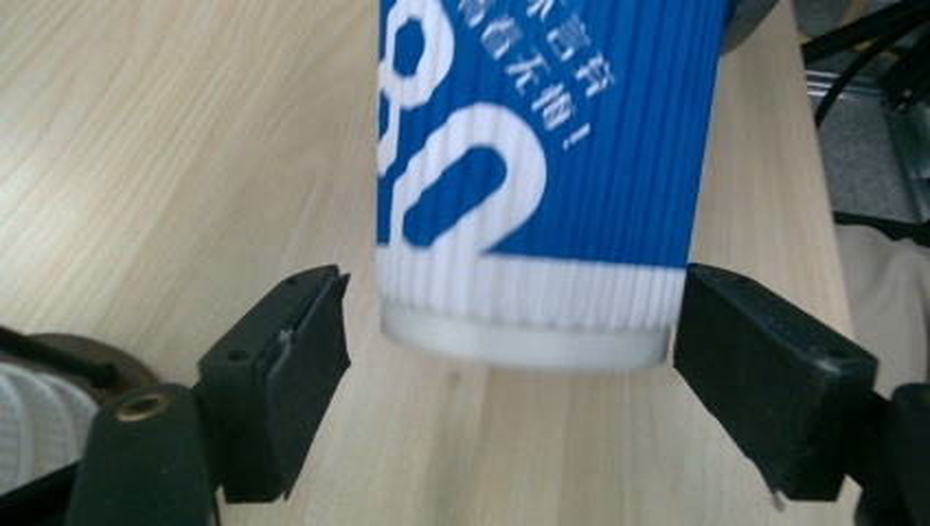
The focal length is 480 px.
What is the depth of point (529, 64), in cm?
6.4
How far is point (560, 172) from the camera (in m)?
0.07
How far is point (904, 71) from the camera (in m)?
1.13
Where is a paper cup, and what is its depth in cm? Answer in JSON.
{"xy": [547, 93], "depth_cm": 6.4}
